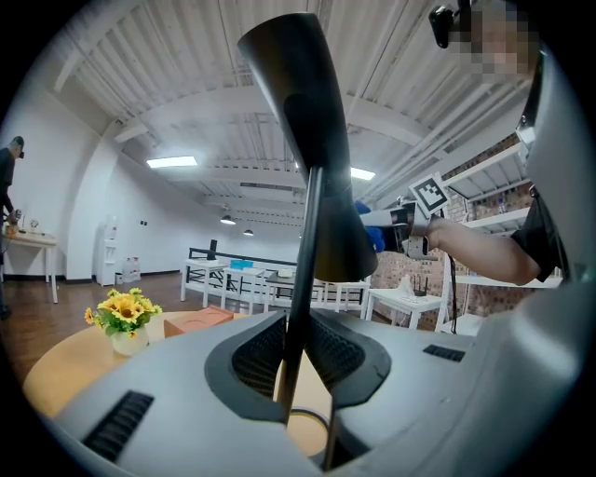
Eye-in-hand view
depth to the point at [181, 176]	2874mm.
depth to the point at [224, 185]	3859mm.
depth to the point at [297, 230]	4907mm.
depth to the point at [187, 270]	2817mm.
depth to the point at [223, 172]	2942mm.
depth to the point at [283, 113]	64mm.
